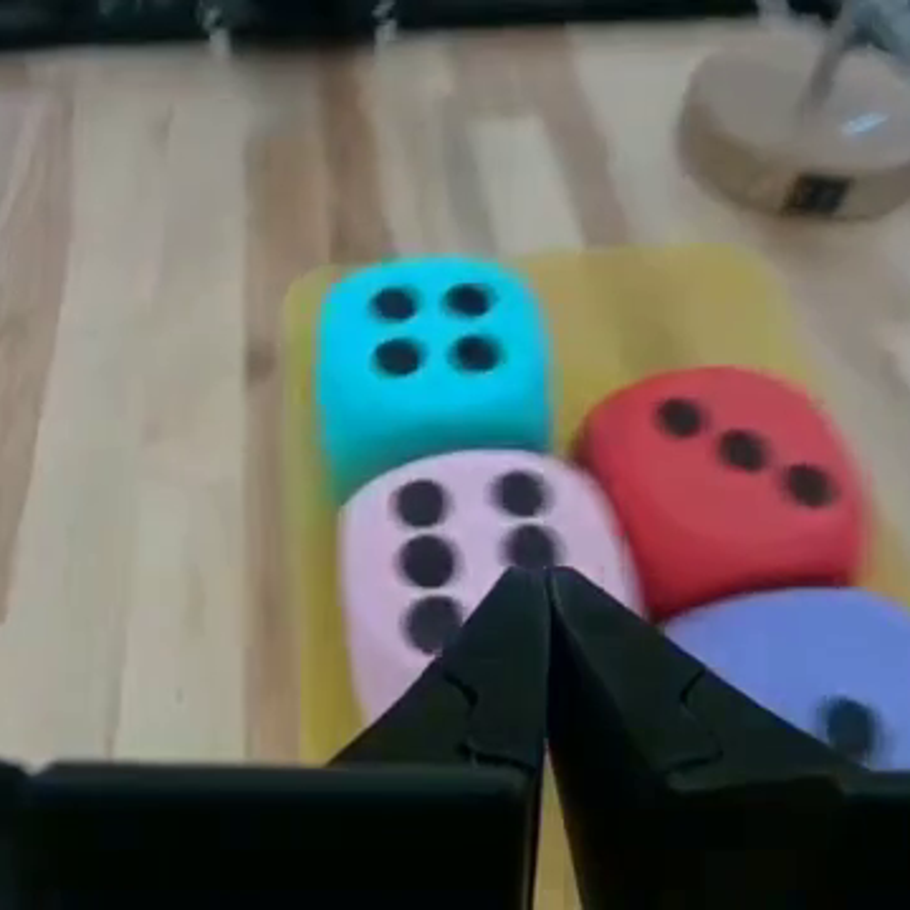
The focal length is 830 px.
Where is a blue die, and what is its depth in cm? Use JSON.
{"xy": [430, 337], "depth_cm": 27.8}
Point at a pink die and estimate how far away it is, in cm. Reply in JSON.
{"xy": [471, 514], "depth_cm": 23.9}
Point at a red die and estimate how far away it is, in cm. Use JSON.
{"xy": [711, 453], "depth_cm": 25.4}
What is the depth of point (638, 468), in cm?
25.1
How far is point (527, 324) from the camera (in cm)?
28.3
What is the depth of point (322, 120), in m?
0.490
